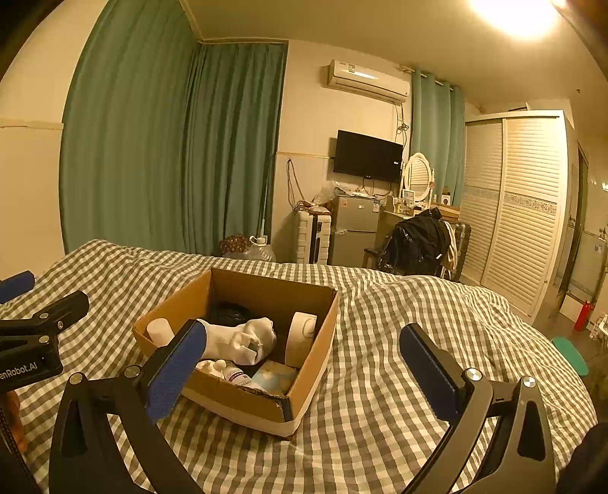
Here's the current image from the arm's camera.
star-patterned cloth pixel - Not in view
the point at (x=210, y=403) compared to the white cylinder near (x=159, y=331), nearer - The point at (x=210, y=403)
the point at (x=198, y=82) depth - 169.5 cm
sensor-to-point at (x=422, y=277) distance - 43.2 cm
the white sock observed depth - 28.5 cm
